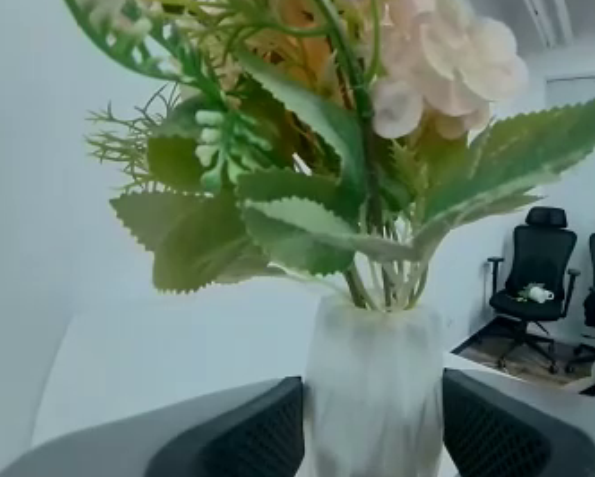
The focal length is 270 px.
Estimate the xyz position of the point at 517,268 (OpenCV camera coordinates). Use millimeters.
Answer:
(1526, 215, 1518)

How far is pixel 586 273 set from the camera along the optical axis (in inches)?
48.76

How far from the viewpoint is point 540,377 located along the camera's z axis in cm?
113.8

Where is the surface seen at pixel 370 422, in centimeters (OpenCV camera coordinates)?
(2.5, 7.3, 9.3)

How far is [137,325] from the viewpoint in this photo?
0.572 m

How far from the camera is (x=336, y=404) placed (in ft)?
0.324

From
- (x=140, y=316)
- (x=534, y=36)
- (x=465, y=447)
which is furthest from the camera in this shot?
(x=534, y=36)

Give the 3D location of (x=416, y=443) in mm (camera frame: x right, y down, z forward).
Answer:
(45, 86, 89)

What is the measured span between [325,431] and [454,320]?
1677mm

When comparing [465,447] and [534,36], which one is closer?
[465,447]

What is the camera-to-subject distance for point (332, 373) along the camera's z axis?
101mm

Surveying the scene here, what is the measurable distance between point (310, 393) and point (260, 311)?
0.602m

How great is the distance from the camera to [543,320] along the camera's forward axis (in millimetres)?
1202

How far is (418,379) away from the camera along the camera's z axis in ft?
0.298

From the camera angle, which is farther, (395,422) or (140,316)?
(140,316)

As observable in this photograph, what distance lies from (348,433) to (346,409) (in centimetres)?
1.1

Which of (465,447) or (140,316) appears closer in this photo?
(465,447)

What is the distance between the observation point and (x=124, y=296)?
2.067 feet

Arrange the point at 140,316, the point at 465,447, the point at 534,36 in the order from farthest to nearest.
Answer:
1. the point at 534,36
2. the point at 140,316
3. the point at 465,447

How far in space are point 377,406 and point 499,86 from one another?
0.124m

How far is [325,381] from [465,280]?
1667 mm

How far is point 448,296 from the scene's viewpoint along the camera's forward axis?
4.435 feet

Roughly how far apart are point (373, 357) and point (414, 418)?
0.106 ft
